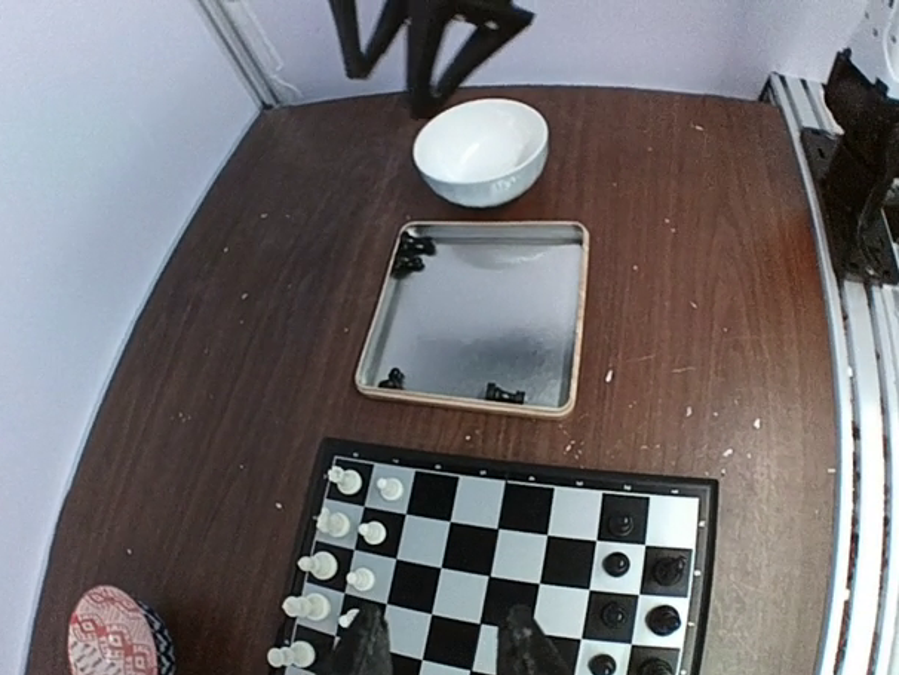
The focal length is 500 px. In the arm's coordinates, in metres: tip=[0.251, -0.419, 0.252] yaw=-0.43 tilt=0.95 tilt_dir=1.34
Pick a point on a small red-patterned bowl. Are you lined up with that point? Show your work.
Small red-patterned bowl: pixel (119, 641)
Spot straight below the gripper: (537, 619)
Offset right in the picture ~ -0.354 m
Offset up in the picture ~ -0.053 m
Picture right, in the arm's axes = (cos(yaw), sin(yaw)) = (cos(-0.43), sin(-0.43)) = (0.909, -0.417)
Picture up, in the arm's axes = (-sin(yaw), cos(yaw)) = (0.417, 0.909)
Move = offset right * picture right + offset up * picture up = -0.354 * (0.909, -0.417) + (-0.053) * (0.417, 0.909) = (-0.344, 0.099) m
New position = tip + move = (0.251, -0.419) + (-0.344, 0.099) = (-0.093, -0.320) m
Distance to move = sqrt((-0.344)**2 + 0.099**2) = 0.358 m
Lined up (within 0.02 m)? 0.358 >= 0.02, so no
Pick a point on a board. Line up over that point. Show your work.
Board: pixel (488, 537)
Spot straight below the gripper: (537, 619)
Offset right in the picture ~ -0.028 m
Offset up in the picture ~ 0.054 m
Picture right, in the arm's axes = (cos(yaw), sin(yaw)) = (cos(-0.43), sin(-0.43)) = (0.909, -0.417)
Picture up, in the arm's axes = (-sin(yaw), cos(yaw)) = (0.417, 0.909)
Move = offset right * picture right + offset up * picture up = -0.028 * (0.909, -0.417) + 0.054 * (0.417, 0.909) = (-0.003, 0.061) m
New position = tip + move = (0.251, -0.419) + (-0.003, 0.061) = (0.248, -0.358) m
Distance to move = sqrt((-0.003)**2 + 0.061**2) = 0.061 m
Lined up before moving (within 0.02 m)? 0.061 >= 0.02, so no
